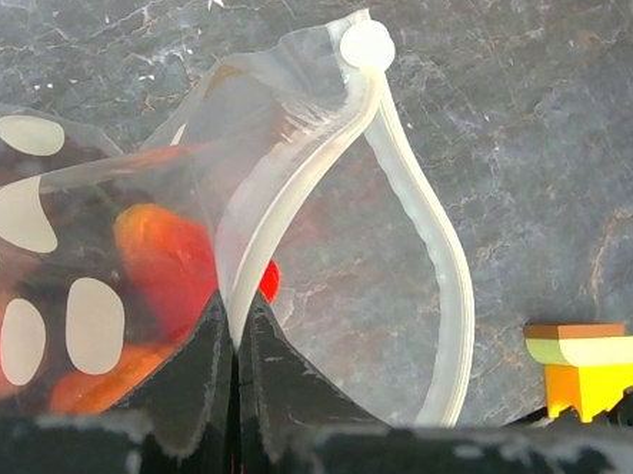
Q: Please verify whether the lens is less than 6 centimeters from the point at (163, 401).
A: no
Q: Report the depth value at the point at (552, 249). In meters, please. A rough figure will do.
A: ~0.50 meters
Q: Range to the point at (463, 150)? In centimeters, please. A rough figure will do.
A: ~47 centimeters
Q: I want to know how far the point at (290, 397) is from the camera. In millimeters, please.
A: ~85 millimeters
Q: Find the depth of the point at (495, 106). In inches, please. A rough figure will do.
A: ~19 inches
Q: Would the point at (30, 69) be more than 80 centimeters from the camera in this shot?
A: no
